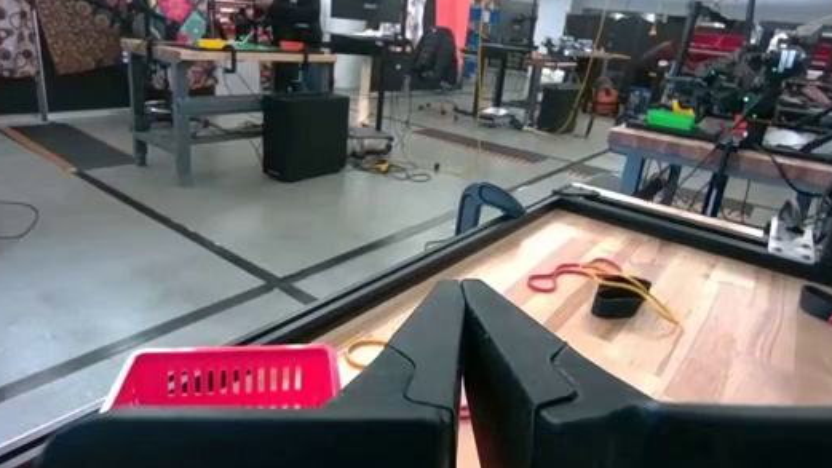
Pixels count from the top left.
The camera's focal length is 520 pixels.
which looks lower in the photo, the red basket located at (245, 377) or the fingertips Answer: The red basket located at (245, 377)
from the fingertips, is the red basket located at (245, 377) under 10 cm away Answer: No
